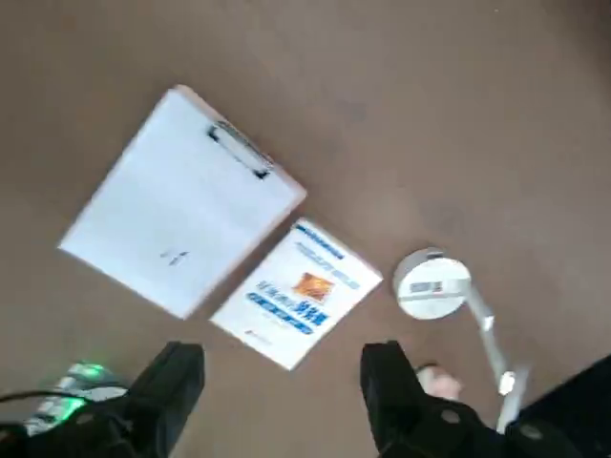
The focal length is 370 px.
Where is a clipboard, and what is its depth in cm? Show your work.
Location: (192, 196)
Endpoints: (117, 162), (237, 266)
Size in the image = sqrt((237 - 117)**2 + (266 - 162)**2) = 159 px
Physical size ~ 22.4 cm
Depth = focal length * physical size / size in the image = 370 * 22.4 / 159 = 52.1 cm
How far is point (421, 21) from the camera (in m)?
0.450
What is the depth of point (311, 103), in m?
0.484
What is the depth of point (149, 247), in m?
0.558
